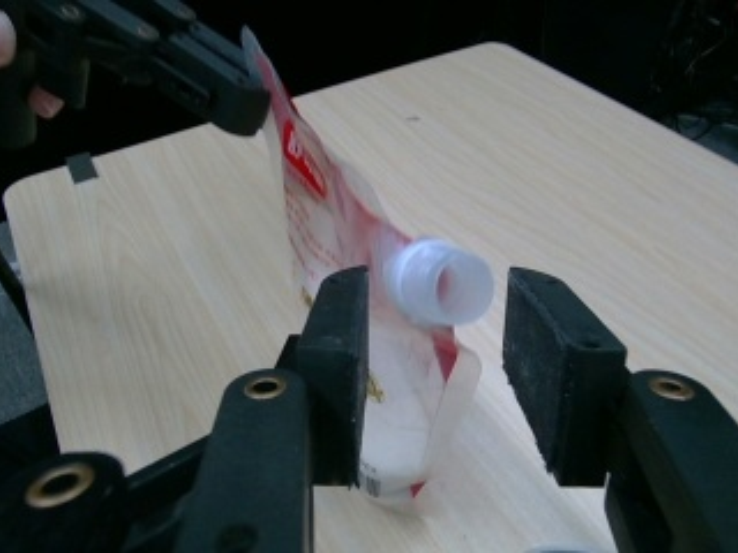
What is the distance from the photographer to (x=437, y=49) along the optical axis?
4.702ft

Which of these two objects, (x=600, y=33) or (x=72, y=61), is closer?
(x=72, y=61)

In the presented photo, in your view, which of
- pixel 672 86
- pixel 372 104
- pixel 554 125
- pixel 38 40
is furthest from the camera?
pixel 672 86

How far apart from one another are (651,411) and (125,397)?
31.9 centimetres

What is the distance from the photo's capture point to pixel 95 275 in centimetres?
38.5

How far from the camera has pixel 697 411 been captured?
60mm

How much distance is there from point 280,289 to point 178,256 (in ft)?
0.293

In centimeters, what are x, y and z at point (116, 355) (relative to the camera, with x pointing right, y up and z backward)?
(-16.4, -5.2, -33.4)

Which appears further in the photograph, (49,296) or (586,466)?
(49,296)

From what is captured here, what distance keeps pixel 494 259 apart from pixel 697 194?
21.3cm

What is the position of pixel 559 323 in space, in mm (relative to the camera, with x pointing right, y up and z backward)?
(29, -7, -74)

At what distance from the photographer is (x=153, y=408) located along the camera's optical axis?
12.10 inches

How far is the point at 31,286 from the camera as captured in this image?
0.379 metres

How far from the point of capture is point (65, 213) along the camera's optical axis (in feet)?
1.425

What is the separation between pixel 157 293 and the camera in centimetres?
37.0

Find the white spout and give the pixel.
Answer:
[439,282]

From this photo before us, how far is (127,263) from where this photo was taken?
1.283 feet

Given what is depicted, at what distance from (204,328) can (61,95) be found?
0.560 ft
